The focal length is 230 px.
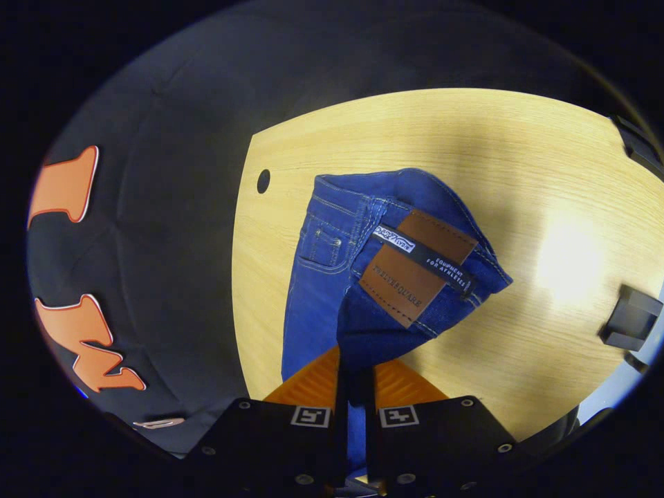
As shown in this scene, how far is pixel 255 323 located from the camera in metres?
0.460

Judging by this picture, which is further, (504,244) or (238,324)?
(238,324)

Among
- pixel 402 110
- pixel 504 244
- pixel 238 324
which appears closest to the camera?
pixel 504 244

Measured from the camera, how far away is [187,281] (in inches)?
16.15

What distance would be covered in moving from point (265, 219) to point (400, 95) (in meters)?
0.311

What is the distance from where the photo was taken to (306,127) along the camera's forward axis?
0.303 m

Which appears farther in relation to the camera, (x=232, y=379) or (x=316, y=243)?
(x=232, y=379)

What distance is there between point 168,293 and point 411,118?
54.5cm

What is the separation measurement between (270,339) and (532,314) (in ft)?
1.471

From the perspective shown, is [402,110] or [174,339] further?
[174,339]

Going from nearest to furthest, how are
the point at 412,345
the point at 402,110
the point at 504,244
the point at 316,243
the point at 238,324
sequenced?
the point at 412,345 < the point at 504,244 < the point at 402,110 < the point at 316,243 < the point at 238,324

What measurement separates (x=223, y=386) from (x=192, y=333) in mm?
296

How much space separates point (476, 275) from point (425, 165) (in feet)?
0.451

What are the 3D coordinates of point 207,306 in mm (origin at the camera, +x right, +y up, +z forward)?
(-312, -158, 470)

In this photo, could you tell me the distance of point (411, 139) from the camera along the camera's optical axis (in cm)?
19.3

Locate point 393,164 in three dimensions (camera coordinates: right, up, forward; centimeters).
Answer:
(6.3, 10.1, 21.1)

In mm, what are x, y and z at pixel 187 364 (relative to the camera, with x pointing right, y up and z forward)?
(-403, -345, 420)

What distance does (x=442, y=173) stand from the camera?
0.575 ft

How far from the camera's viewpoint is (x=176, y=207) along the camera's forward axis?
35.1 cm

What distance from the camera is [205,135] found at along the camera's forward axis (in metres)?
0.340

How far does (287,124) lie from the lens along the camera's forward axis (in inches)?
13.31

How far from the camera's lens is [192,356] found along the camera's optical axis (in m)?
0.437

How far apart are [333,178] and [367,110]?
11.4 centimetres
